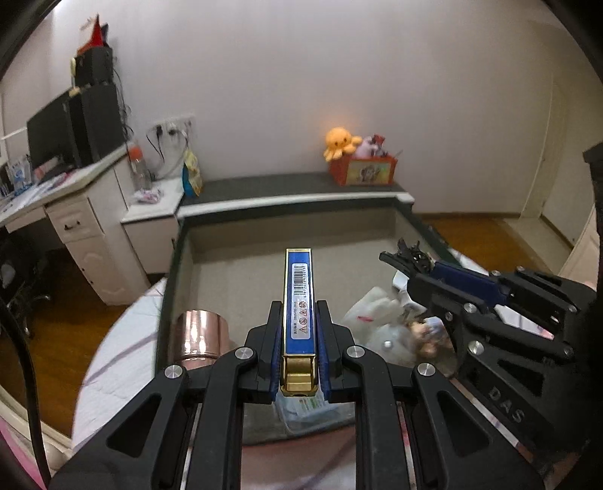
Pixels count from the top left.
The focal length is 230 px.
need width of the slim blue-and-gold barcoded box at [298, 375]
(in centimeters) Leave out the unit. 1.4
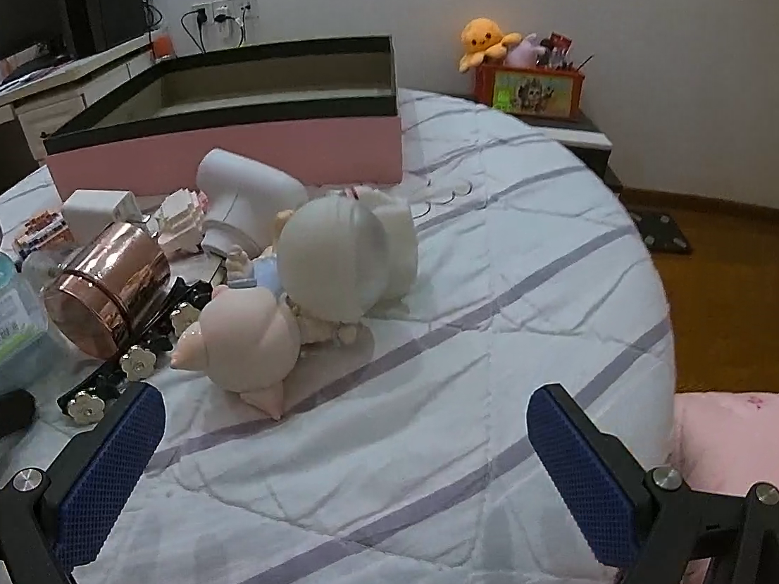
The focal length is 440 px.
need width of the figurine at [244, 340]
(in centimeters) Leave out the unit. 3.7
